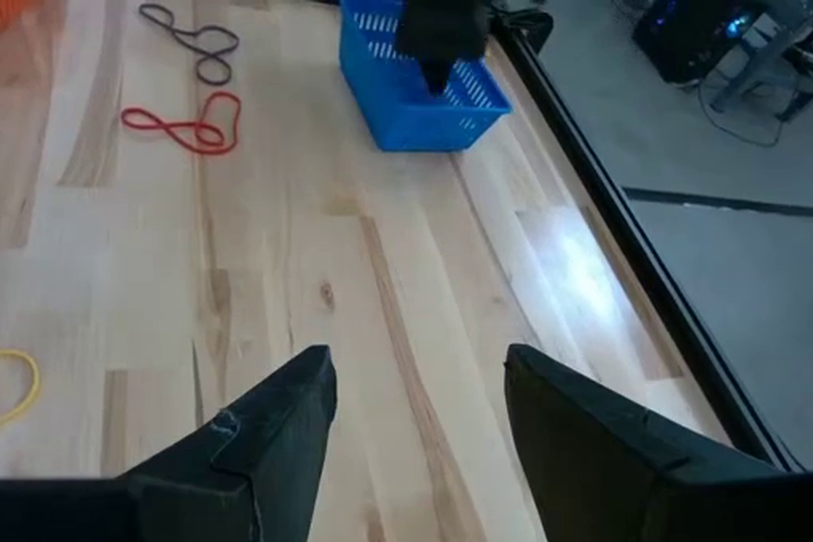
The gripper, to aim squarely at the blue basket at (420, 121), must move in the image up.
